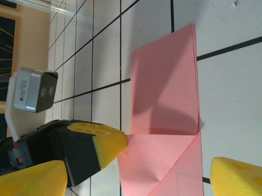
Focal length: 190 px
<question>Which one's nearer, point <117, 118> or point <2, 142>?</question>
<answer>point <2, 142></answer>
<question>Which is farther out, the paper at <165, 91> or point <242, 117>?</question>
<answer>paper at <165, 91></answer>
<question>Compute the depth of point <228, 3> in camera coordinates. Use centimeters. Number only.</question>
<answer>14.5</answer>
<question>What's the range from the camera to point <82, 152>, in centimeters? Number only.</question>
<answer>18.7</answer>
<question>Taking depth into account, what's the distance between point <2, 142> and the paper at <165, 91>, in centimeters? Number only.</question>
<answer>18.6</answer>
